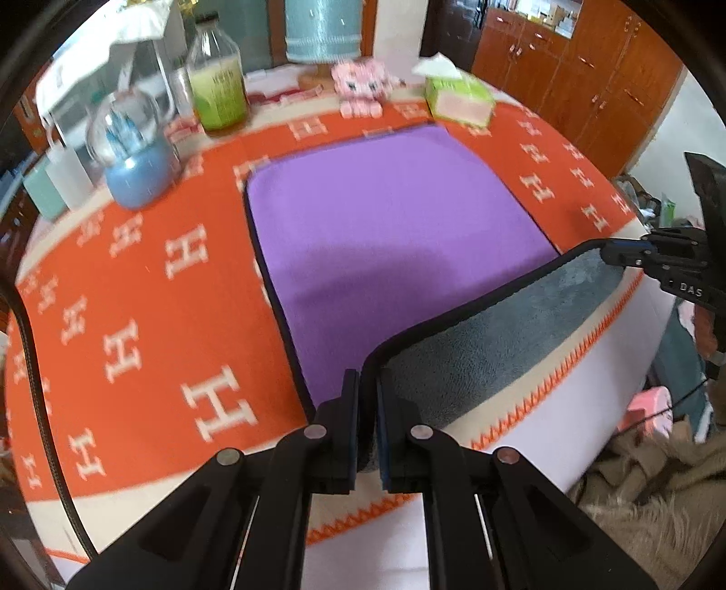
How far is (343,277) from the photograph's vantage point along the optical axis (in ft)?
0.720

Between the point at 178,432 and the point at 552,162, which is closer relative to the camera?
the point at 178,432

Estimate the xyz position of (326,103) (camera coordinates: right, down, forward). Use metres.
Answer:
(-0.056, -0.332, 0.363)

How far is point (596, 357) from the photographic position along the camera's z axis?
208 millimetres

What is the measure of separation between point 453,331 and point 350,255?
4.61 inches

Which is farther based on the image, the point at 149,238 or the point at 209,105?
the point at 209,105

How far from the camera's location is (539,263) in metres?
0.244

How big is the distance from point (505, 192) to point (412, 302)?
0.201 metres

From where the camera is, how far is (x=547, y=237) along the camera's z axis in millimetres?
264

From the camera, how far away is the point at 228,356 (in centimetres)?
19.1

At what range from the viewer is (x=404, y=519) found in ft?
0.494

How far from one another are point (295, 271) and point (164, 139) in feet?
0.831

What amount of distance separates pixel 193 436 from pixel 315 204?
227mm

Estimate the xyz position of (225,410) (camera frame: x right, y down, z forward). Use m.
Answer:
(-0.097, 0.074, 0.174)

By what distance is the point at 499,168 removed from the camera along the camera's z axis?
31.4 cm

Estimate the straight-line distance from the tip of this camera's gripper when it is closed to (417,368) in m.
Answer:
0.028

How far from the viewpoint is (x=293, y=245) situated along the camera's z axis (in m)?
0.229

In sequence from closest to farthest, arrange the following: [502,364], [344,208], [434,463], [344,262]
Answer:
1. [434,463]
2. [502,364]
3. [344,262]
4. [344,208]

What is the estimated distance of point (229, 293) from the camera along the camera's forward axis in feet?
0.697

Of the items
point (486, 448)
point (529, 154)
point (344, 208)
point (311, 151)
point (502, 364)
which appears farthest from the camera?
point (529, 154)

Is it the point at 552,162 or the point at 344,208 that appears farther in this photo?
the point at 552,162

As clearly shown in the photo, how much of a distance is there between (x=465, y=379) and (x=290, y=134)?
35.6 cm

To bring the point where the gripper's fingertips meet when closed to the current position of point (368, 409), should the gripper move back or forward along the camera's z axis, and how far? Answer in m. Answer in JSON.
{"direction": "back", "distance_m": 0.026}

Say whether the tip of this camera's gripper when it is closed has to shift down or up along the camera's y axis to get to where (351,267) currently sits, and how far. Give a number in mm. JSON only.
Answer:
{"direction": "up", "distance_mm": 67}

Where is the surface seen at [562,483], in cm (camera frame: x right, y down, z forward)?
(17.5, 15.3, 15.9)

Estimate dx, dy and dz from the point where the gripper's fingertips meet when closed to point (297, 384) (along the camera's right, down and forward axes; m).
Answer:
(-0.044, 0.018, 0.054)

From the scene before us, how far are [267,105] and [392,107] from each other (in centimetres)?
20.9
